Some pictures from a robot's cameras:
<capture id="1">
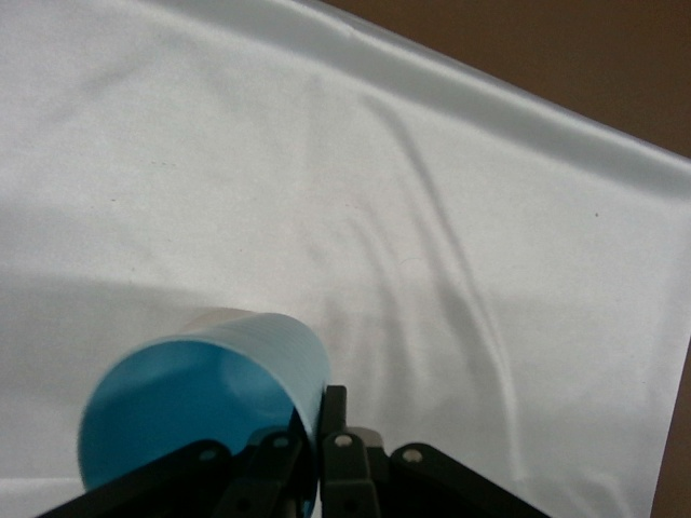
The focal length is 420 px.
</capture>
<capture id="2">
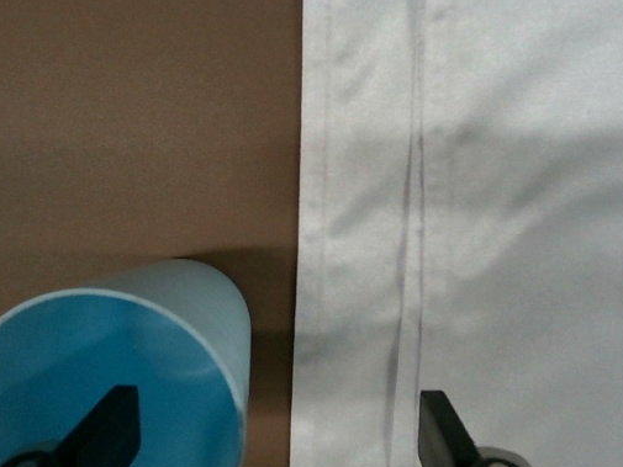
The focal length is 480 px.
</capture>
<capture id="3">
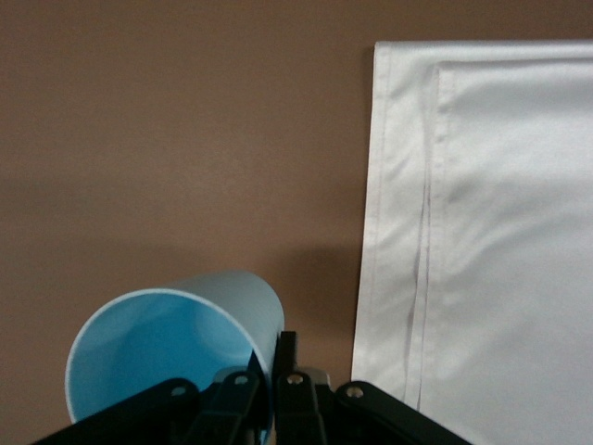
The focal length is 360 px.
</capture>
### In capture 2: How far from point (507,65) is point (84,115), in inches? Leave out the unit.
6.7

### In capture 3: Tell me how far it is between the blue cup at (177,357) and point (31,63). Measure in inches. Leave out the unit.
10.6

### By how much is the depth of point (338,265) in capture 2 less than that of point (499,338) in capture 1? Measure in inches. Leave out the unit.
6.3

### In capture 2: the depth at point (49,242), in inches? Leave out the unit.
7.9

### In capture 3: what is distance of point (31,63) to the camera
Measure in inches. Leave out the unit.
11.3

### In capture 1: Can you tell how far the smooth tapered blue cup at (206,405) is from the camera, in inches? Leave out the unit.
7.5

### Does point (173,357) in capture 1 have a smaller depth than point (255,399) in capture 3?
no

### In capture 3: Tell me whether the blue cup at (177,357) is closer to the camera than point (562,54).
yes

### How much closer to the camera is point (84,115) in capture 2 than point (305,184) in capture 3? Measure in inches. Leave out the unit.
3.5

